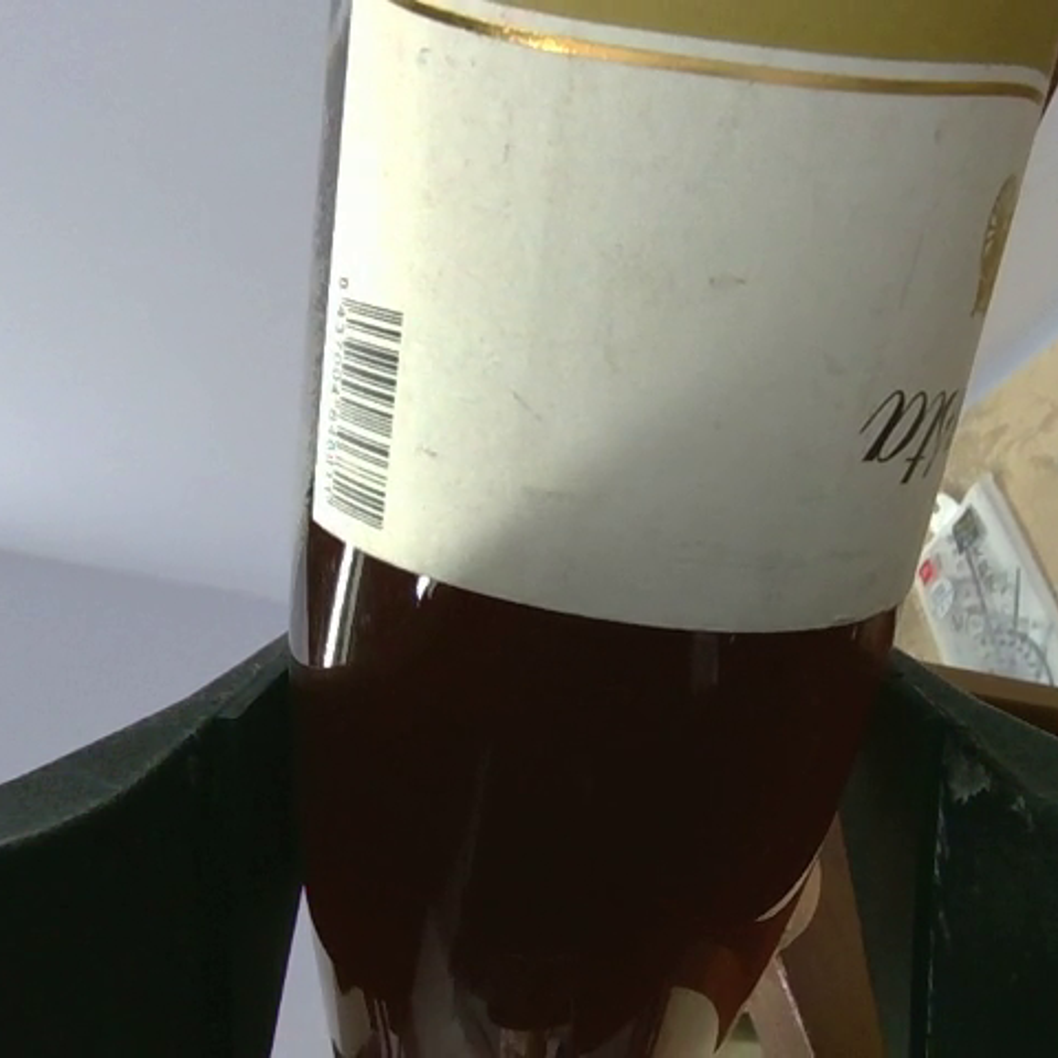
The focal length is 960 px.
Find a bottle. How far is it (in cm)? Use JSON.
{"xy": [671, 197], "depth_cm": 7.7}
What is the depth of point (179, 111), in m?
0.411
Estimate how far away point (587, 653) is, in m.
0.091
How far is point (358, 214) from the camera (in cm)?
8.8
